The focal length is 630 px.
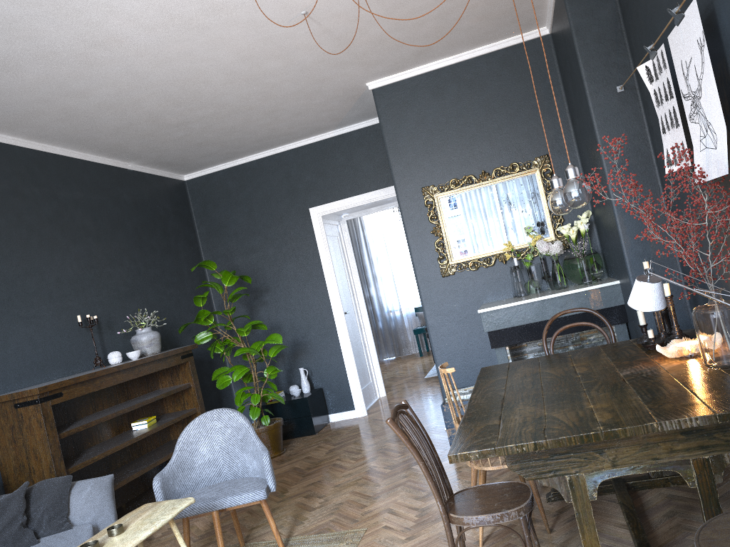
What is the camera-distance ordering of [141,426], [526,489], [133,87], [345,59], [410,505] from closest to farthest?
[526,489], [410,505], [133,87], [345,59], [141,426]

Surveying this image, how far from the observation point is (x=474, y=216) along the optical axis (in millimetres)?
5183

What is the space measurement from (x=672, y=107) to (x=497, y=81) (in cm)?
241

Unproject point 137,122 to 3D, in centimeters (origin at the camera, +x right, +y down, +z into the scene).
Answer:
(-180, -128, 502)

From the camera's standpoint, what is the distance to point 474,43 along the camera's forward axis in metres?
4.96

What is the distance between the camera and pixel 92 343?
5.06m

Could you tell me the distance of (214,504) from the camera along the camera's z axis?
10.8 ft

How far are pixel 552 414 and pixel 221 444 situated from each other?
213 cm

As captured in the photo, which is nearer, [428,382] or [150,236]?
[150,236]

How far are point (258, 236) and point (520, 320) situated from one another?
3.37 metres

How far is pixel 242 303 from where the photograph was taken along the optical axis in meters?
6.99

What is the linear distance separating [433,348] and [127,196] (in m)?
3.20

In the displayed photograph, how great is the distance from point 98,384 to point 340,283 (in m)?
3.24

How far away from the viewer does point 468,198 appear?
204 inches

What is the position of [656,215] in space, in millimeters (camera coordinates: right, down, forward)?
(1775, -416, 3853)

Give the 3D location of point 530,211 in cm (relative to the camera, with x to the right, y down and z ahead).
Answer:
(133, -58, 507)

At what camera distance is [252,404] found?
584 centimetres

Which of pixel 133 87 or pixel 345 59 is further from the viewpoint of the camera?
pixel 345 59

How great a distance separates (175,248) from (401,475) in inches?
141

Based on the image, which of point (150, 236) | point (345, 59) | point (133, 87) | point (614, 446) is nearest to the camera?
point (614, 446)

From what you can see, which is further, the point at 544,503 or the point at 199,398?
the point at 199,398

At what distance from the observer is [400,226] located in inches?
439

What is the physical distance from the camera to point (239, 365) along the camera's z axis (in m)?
5.91
